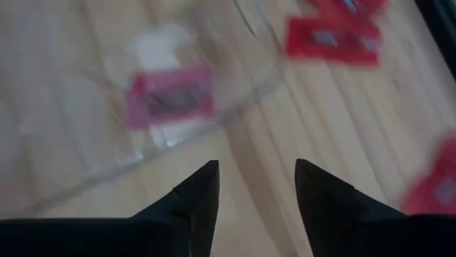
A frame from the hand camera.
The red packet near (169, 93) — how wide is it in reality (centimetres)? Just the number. 7
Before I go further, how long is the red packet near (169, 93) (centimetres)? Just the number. 10
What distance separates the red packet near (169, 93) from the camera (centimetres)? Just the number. 29
